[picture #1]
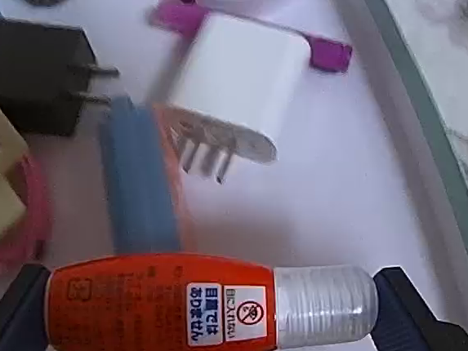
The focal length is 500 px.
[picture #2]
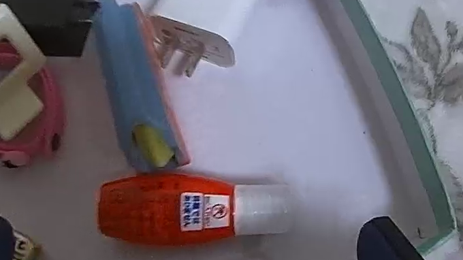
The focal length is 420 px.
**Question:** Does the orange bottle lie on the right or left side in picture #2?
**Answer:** Left

